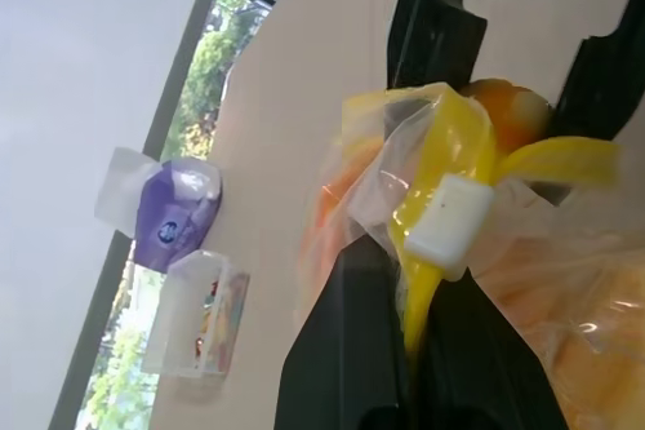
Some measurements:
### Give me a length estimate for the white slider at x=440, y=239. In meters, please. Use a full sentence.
Measured end to end, the white slider at x=440, y=239 is approximately 0.013 m.

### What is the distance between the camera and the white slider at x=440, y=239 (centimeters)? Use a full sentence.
The white slider at x=440, y=239 is at a depth of 6.9 cm.

